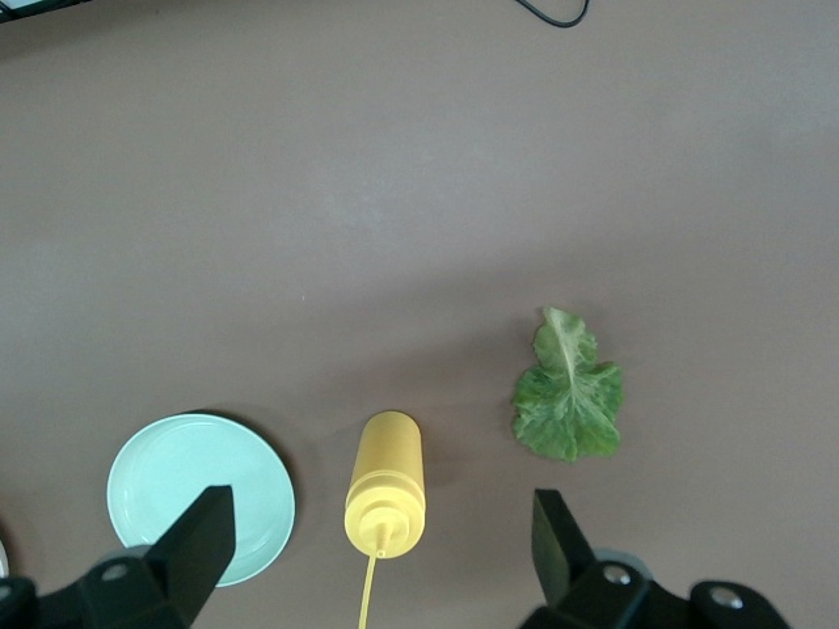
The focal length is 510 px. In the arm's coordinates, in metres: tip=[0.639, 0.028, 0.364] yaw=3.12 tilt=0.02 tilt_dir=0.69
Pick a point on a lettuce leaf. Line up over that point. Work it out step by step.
Lettuce leaf: at (569, 396)
Spot straight below the gripper: (414, 328)
Offset right in the picture: about 0.160 m
Offset up in the picture: about -0.070 m
Picture right, in the arm's axes = (cos(yaw), sin(yaw)) = (cos(3.12), sin(3.12)) = (-1.000, 0.022)
Picture up, in the arm's axes = (-sin(yaw), cos(yaw)) = (-0.022, -1.000)
Move = offset right * picture right + offset up * picture up = 0.160 * (-1.000, 0.022) + (-0.070) * (-0.022, -1.000) = (-0.158, 0.074) m
Goal = tip + move = (0.639, 0.028) + (-0.158, 0.074) = (0.481, 0.102) m
Distance to move = sqrt((-0.158)^2 + 0.074^2) = 0.174 m
Lined up before the move (within 0.02 m)? 0.174 >= 0.02, so no
